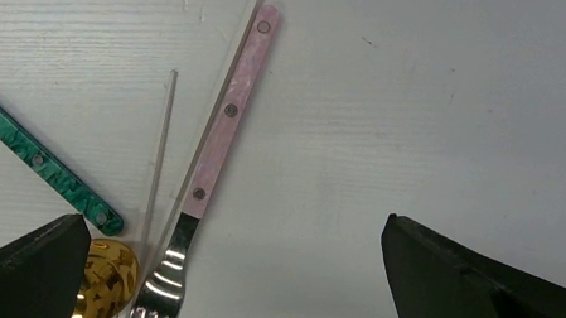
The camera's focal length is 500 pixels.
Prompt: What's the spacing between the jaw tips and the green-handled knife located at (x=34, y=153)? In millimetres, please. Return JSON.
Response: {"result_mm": 158}

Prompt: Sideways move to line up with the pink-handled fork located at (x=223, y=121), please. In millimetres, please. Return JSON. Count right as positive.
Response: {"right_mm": -5}

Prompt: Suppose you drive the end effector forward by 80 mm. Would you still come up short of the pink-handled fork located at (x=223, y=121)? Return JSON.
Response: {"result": true}

